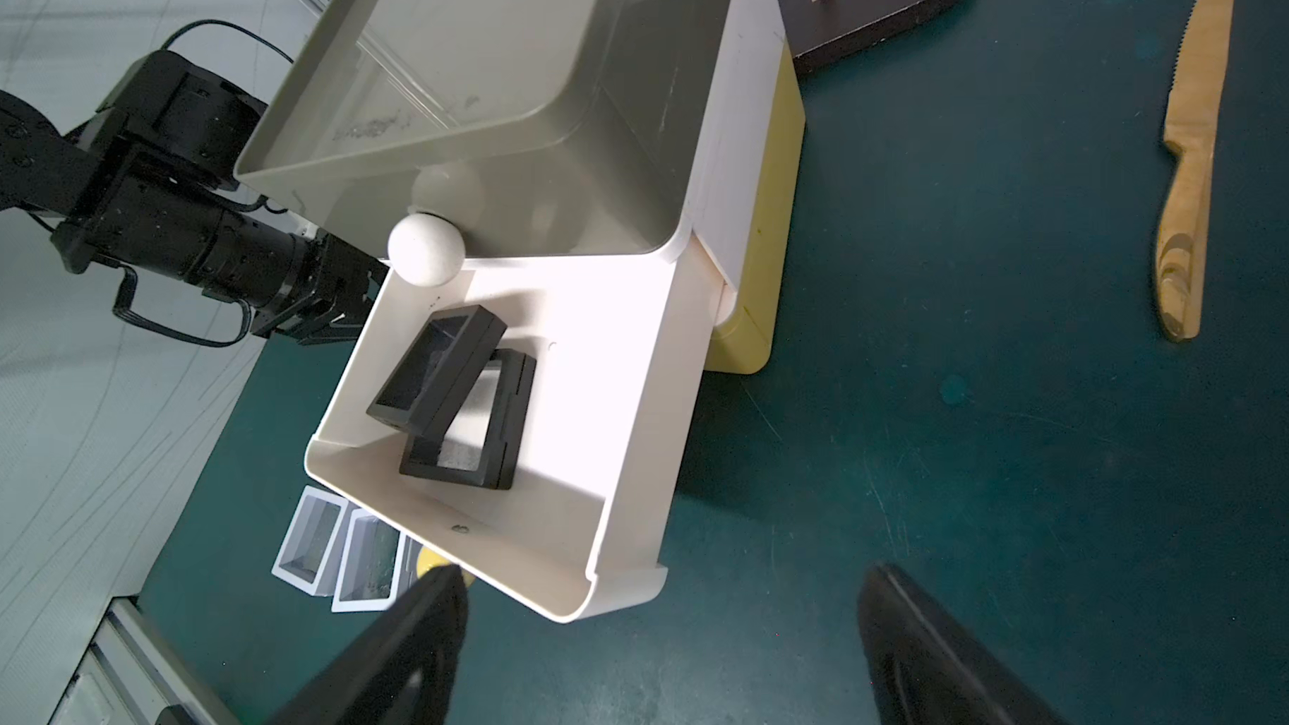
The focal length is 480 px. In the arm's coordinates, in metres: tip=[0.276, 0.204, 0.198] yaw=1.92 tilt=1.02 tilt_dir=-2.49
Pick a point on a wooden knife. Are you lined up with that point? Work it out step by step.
Wooden knife: at (1191, 157)
Spot straight below the gripper: (813, 606)
Offset right in the picture ≈ 0.218 m
Offset up in the picture ≈ 0.192 m
Picture right, in the arm's axes = (cos(yaw), sin(yaw)) = (cos(1.92), sin(1.92)) = (-0.342, 0.940)
Picture up, in the arm's axes = (-sin(yaw), cos(yaw)) = (-0.940, -0.342)
Move = offset right × picture right + offset up × picture up = 0.218 × (-0.342, 0.940) + 0.192 × (-0.940, -0.342) = (-0.255, 0.139) m
Target = tip + move = (0.276, 0.204) + (-0.255, 0.139) = (0.021, 0.343) m
Distance to move = √((-0.255)² + 0.139²) = 0.290 m
Lined up (within 0.02 m)? 0.290 ≥ 0.02, so no
